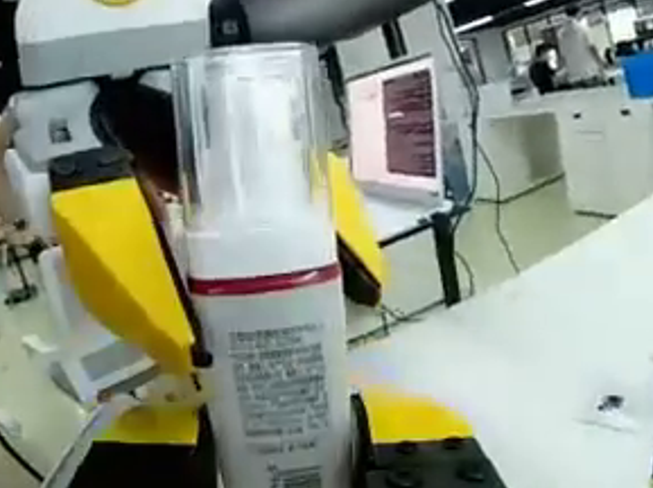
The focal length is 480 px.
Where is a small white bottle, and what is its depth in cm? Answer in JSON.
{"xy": [263, 276], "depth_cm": 8.2}
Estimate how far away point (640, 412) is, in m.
0.306
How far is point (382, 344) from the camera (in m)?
0.622
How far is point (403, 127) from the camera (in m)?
0.799
